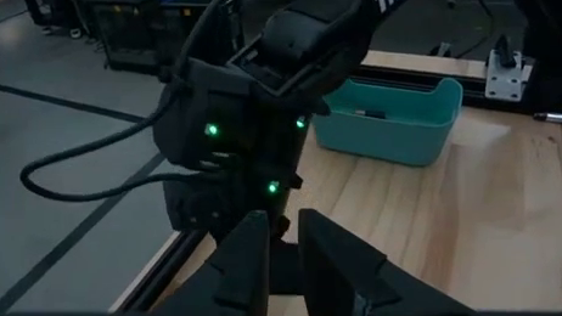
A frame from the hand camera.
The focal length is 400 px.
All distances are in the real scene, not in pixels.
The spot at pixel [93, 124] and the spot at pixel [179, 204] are two hundred twenty-seven centimetres apart.
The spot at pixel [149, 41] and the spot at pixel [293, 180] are two hundred sixty-eight centimetres apart.
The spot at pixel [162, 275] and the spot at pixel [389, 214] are twenty-eight centimetres apart.
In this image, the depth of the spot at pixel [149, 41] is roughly two hundred seventy-one centimetres.
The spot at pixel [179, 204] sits thirty centimetres from the camera.
